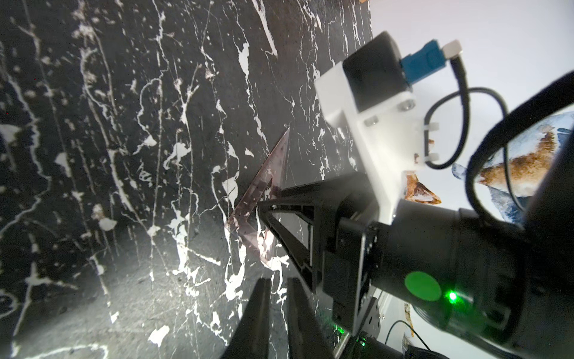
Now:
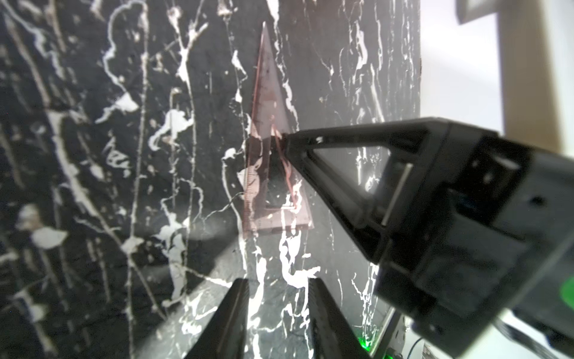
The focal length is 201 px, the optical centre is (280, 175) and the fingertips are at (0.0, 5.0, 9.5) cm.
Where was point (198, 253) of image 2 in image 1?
[196, 238]
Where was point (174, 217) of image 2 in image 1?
[179, 213]
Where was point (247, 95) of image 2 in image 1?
[227, 128]
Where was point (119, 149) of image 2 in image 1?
[145, 170]
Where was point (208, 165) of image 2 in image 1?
[201, 177]
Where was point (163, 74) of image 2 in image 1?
[171, 121]
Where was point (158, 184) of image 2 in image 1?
[169, 191]
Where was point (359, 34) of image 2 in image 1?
[315, 73]
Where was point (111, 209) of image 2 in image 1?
[141, 207]
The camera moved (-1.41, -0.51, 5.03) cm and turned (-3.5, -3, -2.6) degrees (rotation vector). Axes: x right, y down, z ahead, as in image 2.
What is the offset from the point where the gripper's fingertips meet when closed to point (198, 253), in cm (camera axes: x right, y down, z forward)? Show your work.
Match in image 1: (196, 238)
Lens distortion: small
Without the rotation = (196, 238) rotated by (3.5, 3, 2.6) degrees = (207, 220)
Shift in y = 220 - 253 = -33 px
Pixels from centre = 220 - 175 = 45 px
Depth = (focal length * move down - pixels from centre * move ahead) / shift = (201 * (-0.51) - 45 * 5.03) / (-33) = (-102.51 - 226.35) / (-33) = -328.86 / (-33) = 10.0 cm
Right of the camera ~ -4.0 cm
Down from the camera ~ 3.6 cm
Offset = (right, down, depth) - fingertips = (-4.0, 3.6, 10.0) - (0.0, 5.0, 9.5) = (-4.0, -1.4, 0.5) cm
Between the fingers? maybe
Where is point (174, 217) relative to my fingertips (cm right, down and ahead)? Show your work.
Match in image 1: (179, 213)
Lens distortion: small
Without the rotation = (179, 213) rotated by (3.5, 3, 2.6) degrees = (191, 195)
Shift in y = 195 - 217 = -22 px
Pixels from centre = 195 - 175 = 20 px
Depth = (focal length * move down - pixels from centre * move ahead) / shift = (201 * (-0.51) - 20 * 5.03) / (-22) = (-102.51 - 100.6) / (-22) = -203.11 / (-22) = 9.2 cm
Right of the camera = (x - centre x) * depth / focal length = (174 - 280) * 9.2 / 201 = -4.9 cm
Down from the camera = (y - centre y) * depth / focal length = (217 - 175) * 9.2 / 201 = 1.9 cm
Offset = (right, down, depth) - fingertips = (-4.9, 1.9, 9.2) - (0.0, 5.0, 9.5) = (-4.9, -3.1, -0.3) cm
Between the fingers? no
